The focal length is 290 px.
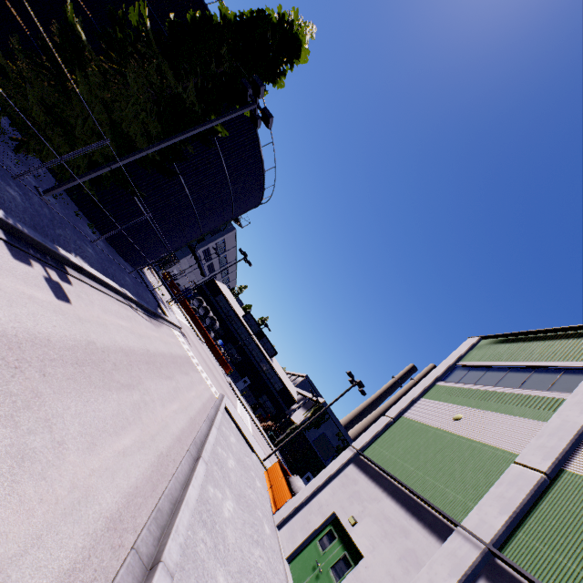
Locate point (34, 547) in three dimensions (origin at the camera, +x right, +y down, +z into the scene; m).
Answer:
(-2.70, 2.69, 3.06)

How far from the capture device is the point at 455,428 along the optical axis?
11852 millimetres

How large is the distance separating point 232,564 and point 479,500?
714 centimetres

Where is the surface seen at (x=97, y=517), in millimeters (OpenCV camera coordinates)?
(-2731, 3194, 4113)

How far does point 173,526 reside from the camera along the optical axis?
17.1 feet

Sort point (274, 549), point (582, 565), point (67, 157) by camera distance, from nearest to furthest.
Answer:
point (582, 565)
point (67, 157)
point (274, 549)

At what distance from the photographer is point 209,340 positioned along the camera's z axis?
157 feet

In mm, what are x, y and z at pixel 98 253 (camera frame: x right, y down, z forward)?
(-9475, -1859, 14336)

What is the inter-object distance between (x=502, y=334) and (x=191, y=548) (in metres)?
17.1

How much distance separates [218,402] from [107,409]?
16.1 meters

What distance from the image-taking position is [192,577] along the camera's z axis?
570 cm

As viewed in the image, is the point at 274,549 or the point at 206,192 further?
the point at 206,192

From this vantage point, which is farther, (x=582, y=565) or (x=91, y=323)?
(x=91, y=323)

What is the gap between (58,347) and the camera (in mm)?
5914

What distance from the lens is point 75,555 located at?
3.44 meters

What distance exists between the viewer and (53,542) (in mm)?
3289

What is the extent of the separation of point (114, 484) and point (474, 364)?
16.5 m

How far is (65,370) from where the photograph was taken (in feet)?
18.5

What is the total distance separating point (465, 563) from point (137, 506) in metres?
7.65

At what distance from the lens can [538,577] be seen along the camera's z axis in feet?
20.0

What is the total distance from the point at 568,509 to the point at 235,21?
69.2 ft

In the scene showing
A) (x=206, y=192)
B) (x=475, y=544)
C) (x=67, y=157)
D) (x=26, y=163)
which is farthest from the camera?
(x=206, y=192)

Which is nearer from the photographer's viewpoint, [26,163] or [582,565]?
[582,565]
